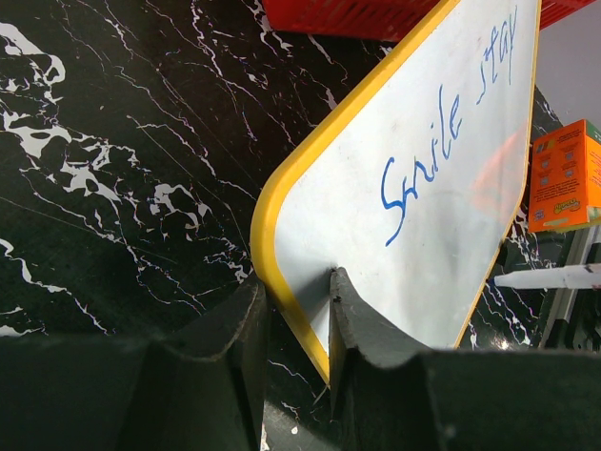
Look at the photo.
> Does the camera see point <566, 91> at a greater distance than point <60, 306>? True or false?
true
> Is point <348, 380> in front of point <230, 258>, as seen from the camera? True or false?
true
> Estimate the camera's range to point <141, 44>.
0.283 meters or so.
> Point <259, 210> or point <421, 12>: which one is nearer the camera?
point <259, 210>
